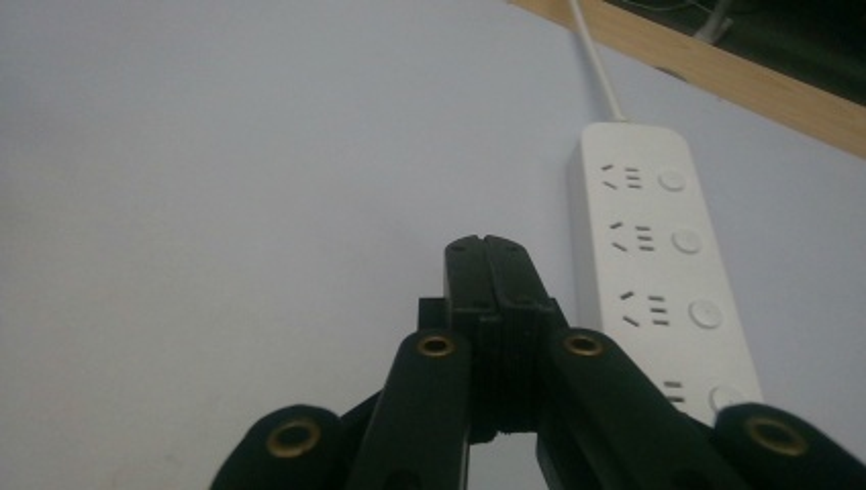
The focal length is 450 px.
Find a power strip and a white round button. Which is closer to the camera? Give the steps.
Power strip: at (654, 290), depth ≈ 21.6 cm
White round button: at (672, 178), depth ≈ 25.4 cm
Depths: 21.6 < 25.4
Answer: power strip
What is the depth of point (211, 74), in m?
0.346
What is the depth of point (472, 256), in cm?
10.5
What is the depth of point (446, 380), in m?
0.065
